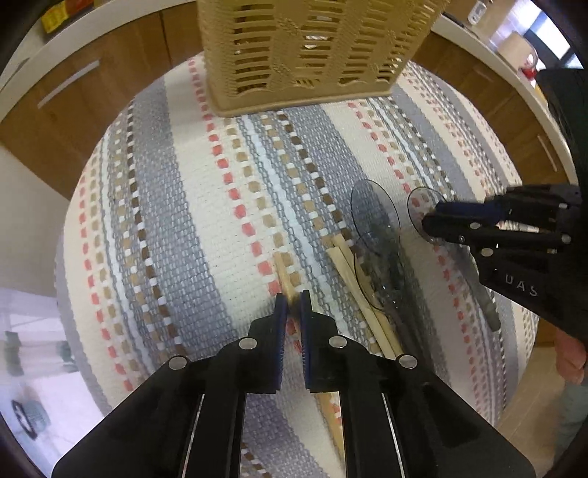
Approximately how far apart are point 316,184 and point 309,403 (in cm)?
14.4

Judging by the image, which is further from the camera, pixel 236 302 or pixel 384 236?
pixel 384 236

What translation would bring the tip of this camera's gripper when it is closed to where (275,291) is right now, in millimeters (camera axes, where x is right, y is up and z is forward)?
(-10, 7, -1)

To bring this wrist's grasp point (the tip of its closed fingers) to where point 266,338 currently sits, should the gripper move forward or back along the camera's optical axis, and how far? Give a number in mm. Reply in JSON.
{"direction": "back", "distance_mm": 46}

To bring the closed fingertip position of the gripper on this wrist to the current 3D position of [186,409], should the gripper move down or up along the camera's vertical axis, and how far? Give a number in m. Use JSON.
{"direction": "down", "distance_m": 0.018}

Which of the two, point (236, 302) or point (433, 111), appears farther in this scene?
point (433, 111)

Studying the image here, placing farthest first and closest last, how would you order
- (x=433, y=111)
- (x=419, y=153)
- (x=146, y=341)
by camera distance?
(x=433, y=111) → (x=419, y=153) → (x=146, y=341)

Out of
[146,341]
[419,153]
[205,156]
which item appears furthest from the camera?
[419,153]

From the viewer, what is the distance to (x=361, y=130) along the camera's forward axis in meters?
0.167

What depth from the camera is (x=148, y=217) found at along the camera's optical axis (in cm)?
12.8

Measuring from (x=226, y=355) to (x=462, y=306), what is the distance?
7.13 inches

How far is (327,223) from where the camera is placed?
0.471 ft

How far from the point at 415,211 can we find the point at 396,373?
0.432ft

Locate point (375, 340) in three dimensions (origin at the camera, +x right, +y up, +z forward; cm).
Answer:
(5.3, -6.3, 13.0)

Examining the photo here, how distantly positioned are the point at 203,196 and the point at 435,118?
255mm

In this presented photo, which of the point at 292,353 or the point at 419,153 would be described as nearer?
the point at 292,353

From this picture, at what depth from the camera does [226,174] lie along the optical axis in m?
0.142

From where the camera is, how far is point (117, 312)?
0.110m

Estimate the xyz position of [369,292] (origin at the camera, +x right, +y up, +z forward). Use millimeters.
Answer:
(49, -31, 136)

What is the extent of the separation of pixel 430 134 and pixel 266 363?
0.244 m

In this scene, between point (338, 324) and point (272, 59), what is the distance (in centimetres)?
17.7

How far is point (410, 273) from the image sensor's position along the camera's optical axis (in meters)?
0.144

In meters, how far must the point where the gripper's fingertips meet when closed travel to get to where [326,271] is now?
0.028

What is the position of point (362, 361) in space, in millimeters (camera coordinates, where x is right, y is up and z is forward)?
(24, -41, 68)

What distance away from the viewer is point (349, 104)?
0.569ft

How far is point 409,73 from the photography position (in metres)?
0.207

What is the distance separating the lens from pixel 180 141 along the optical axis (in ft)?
0.469
